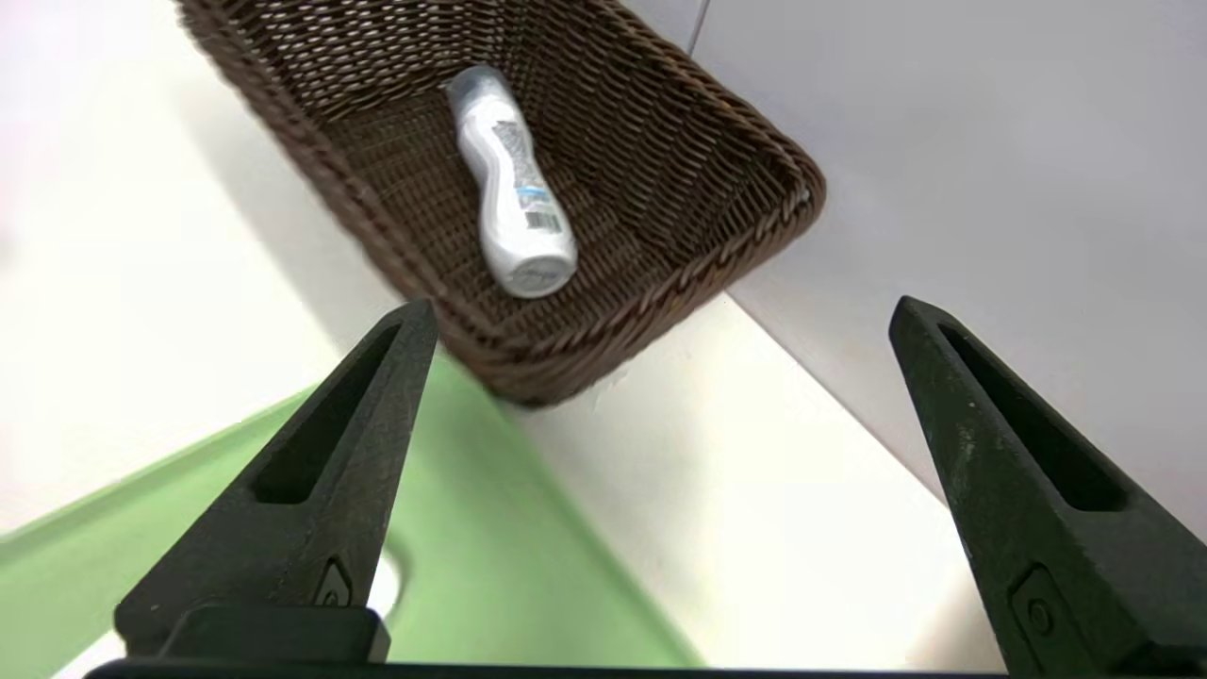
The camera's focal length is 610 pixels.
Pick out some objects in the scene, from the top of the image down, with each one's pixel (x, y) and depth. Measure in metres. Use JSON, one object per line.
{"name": "brown wicker basket", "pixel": [672, 188], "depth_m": 0.353}
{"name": "white plastic bottle", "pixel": [528, 241], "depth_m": 0.303}
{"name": "green tray", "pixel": [498, 566], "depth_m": 0.260}

